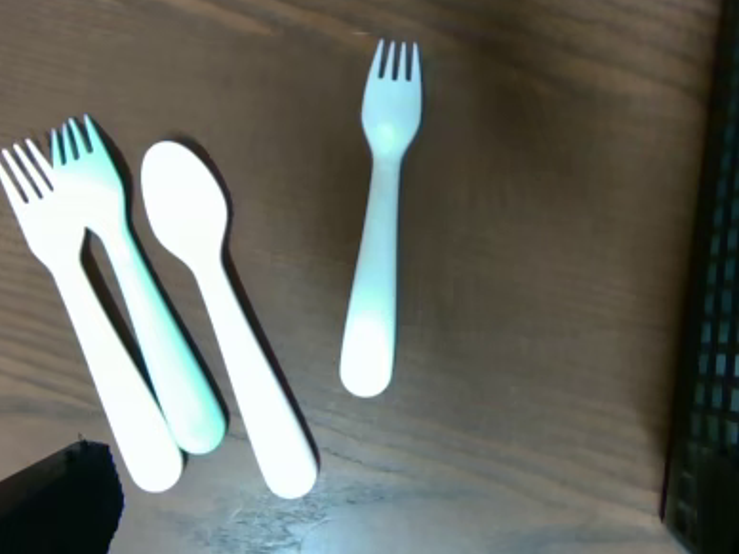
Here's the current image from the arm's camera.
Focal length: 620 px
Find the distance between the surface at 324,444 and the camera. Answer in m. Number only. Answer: 0.267
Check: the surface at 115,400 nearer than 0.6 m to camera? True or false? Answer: true
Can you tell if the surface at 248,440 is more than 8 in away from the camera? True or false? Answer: true
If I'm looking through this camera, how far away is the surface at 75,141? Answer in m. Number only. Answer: 0.277
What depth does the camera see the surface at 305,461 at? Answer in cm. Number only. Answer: 26.2
